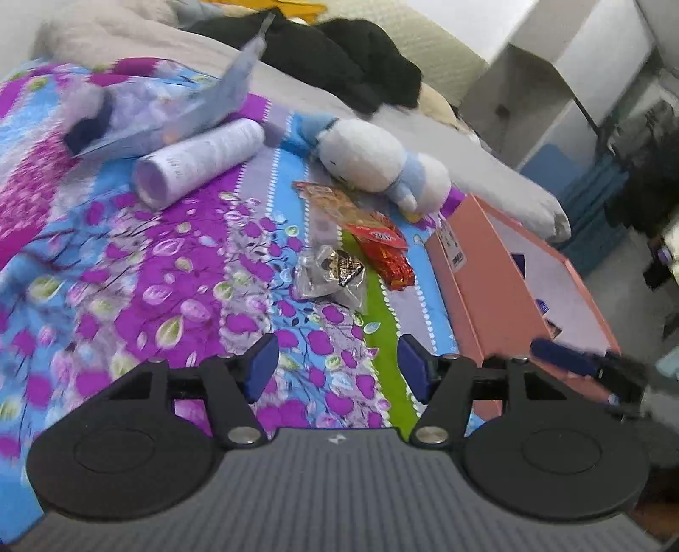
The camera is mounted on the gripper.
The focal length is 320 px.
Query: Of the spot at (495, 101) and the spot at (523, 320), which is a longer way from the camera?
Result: The spot at (495, 101) is more distant.
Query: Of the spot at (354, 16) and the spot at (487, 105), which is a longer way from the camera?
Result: The spot at (487, 105) is more distant.
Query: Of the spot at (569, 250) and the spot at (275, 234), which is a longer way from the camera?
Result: The spot at (569, 250) is more distant.
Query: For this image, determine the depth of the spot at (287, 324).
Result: It's about 0.28 m away.
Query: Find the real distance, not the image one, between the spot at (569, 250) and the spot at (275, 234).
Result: Roughly 2.62 m in a straight line.
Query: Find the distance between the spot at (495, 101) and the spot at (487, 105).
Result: It's about 0.07 m.
